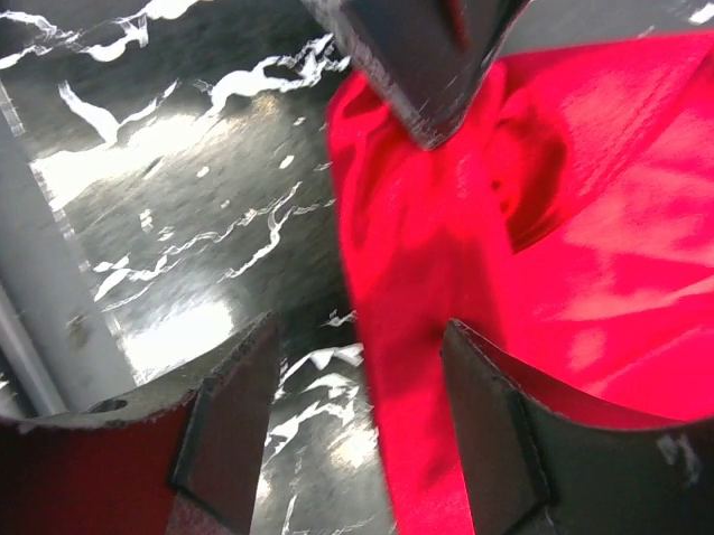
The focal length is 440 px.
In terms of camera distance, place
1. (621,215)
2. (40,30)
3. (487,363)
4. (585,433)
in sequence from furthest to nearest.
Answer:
(621,215) → (40,30) → (487,363) → (585,433)

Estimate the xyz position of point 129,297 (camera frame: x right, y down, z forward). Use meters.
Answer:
(-0.083, 0.011, 0.160)

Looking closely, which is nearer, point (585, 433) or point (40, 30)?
point (585, 433)

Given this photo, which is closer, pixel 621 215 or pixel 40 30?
pixel 40 30

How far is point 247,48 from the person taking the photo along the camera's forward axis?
15.5cm

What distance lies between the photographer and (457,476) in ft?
0.588

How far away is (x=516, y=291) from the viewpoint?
6.75 inches

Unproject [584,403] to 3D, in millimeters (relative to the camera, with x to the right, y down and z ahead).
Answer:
(40, 24, 77)

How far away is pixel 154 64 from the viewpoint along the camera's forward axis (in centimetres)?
15.2

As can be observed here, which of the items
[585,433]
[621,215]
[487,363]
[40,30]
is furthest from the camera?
[621,215]

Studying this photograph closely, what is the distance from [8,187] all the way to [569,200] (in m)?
0.196

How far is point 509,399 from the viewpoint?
3.24 inches

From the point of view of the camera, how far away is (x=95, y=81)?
15.1cm

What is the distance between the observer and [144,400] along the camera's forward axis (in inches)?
3.16

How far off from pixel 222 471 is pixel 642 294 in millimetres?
177

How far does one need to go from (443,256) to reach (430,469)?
8.8 cm

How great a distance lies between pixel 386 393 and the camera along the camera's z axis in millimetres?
174

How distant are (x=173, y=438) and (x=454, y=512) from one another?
0.499ft

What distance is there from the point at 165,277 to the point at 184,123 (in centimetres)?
5.6

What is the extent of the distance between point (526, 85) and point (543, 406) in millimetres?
120

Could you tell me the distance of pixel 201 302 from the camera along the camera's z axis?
16.4 centimetres

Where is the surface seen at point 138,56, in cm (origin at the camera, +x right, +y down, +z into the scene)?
(-7.5, -7.3, 15.1)
